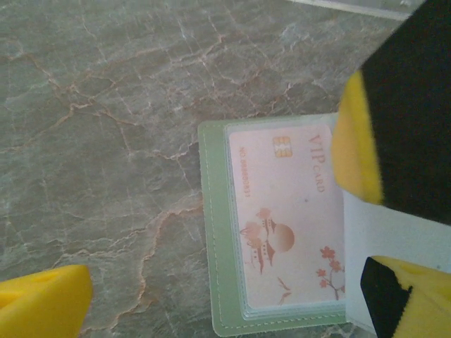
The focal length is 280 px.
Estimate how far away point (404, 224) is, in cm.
11.6
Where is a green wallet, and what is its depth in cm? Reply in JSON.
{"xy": [211, 232], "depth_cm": 13.6}
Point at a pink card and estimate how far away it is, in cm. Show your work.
Location: (282, 225)
Edge pixels: (281, 127), (299, 303)
Apparent size = sqrt((299 - 281)^2 + (303 - 127)^2) = 177 px
Real size: about 8.6 cm
Depth = focal length * real size / apparent size = 280 * 8.6 / 177 = 13.6 cm
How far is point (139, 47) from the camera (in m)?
0.188
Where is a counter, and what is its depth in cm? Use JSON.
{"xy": [105, 105], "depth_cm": 17.2}
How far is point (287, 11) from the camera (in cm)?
19.2
